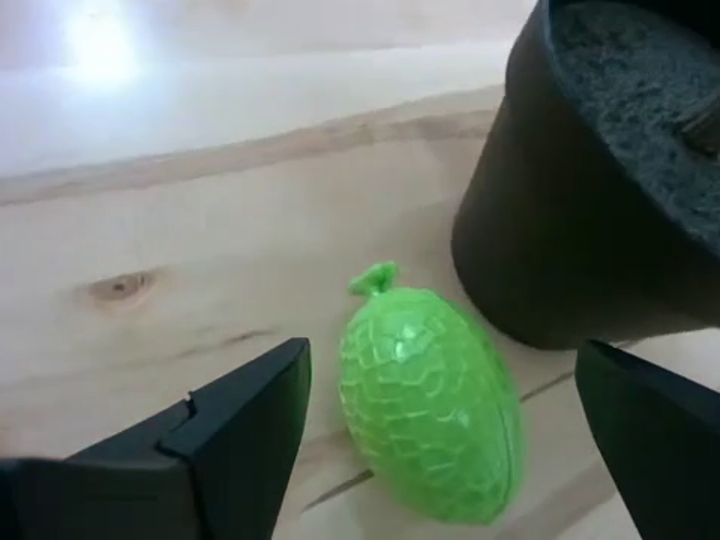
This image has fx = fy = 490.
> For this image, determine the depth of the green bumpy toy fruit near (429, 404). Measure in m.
It's 0.120 m away.
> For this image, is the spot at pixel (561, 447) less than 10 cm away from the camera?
no
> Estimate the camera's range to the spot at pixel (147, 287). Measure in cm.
It's roughly 17.6 cm from the lens.
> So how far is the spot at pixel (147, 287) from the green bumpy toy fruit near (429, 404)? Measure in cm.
About 11.0 cm.
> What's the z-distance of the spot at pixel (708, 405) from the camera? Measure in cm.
It's 6.8 cm away.
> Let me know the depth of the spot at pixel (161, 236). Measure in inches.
I'd estimate 7.4 in.
